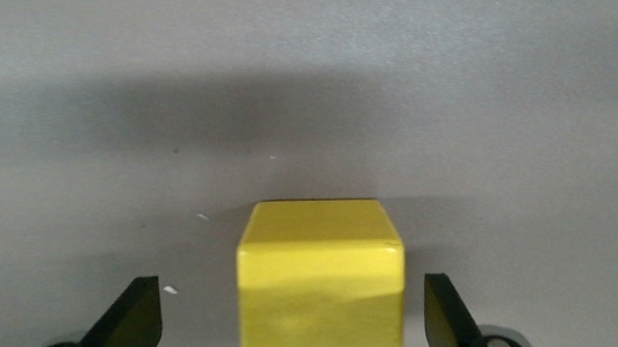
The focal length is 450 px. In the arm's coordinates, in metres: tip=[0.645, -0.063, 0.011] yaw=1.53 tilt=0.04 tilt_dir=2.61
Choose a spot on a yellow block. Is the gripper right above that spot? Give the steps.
Yellow block: pixel (321, 262)
Spot straight below the gripper: (292, 283)
Error right in the image ≈ 0.010 m
Error up in the image ≈ 0.020 m
Image right, in the arm's axes = (cos(yaw), sin(yaw)) = (cos(1.53), sin(1.53)) = (0.041, 0.999)
Image up, in the arm's axes = (-sin(yaw), cos(yaw)) = (-0.999, 0.041)
Move = error right · image right + error up · image up = 0.010 · (0.041, 0.999) + 0.020 · (-0.999, 0.041) = (-0.020, 0.011) m
Goal = tip + move = (0.645, -0.063) + (-0.020, 0.011) = (0.625, -0.052) m
Distance to move = √((-0.020)² + 0.011²) = 0.023 m
Lined up (within 0.02 m)? 0.023 ≥ 0.02, so no
